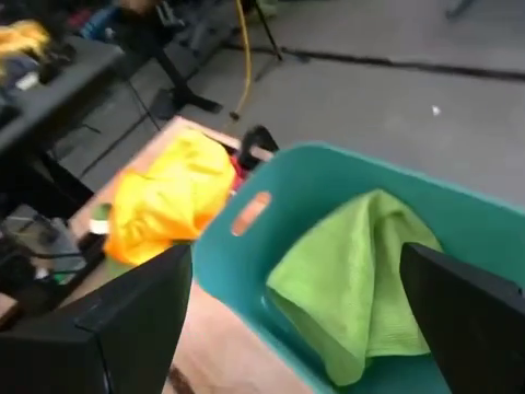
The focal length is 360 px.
Identify whether the green towel at <334, 280> is left or right of the gripper in the image. Answer in a sentence. Answer: Measured against the claw, the green towel at <334, 280> lies right.
Quick one: in the hand's frame, is the green towel at <334, 280> up or down from the tool line, and how far? Answer in a sentence. Answer: From the hand camera's perspective, the green towel at <334, 280> is offset from the gripper centerline by 0.120 m down.
tcp to the green towel at <334, 280> along the approach axis, how far
Answer in a sentence. Answer: The forward offset of the green towel at <334, 280> from the gripper's fingertips along the approach axis is 0.169 m.
